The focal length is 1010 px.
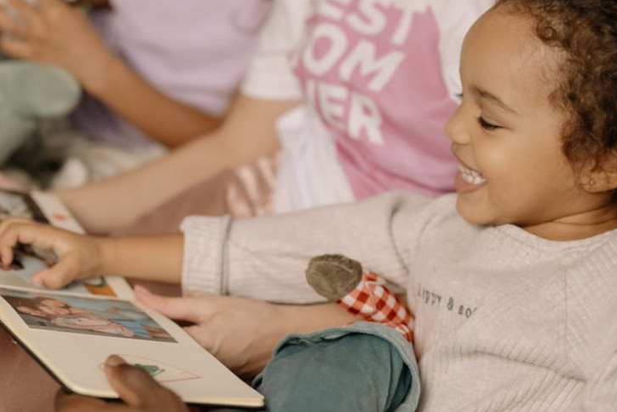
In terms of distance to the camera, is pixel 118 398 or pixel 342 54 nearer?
pixel 118 398

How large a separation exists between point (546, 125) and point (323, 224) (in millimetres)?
314

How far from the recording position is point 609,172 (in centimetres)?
101

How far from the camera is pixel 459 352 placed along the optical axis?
1.01 metres

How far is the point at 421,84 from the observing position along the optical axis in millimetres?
1265

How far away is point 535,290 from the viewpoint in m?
0.99

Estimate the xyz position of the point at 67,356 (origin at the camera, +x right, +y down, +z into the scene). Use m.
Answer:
(-0.21, 0.13, 0.91)

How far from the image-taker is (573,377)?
0.96 metres

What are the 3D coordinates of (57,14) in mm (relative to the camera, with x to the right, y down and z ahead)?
(-397, -302, 1614)

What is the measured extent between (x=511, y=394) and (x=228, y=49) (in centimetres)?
88

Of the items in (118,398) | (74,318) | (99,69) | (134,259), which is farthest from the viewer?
(99,69)

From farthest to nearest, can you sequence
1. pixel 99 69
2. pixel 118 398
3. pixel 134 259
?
pixel 99 69 → pixel 134 259 → pixel 118 398

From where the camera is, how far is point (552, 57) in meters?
0.98

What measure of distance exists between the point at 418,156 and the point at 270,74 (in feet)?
1.00

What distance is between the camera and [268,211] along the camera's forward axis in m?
1.47

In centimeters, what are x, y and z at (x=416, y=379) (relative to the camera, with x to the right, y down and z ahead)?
(11, 17, 99)

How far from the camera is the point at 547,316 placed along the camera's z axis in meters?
0.97

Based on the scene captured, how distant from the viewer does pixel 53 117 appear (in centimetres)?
157

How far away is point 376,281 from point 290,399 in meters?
0.23

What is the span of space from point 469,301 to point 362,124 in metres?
0.38

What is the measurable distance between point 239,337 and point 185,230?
0.16 metres

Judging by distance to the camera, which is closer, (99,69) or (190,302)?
(190,302)
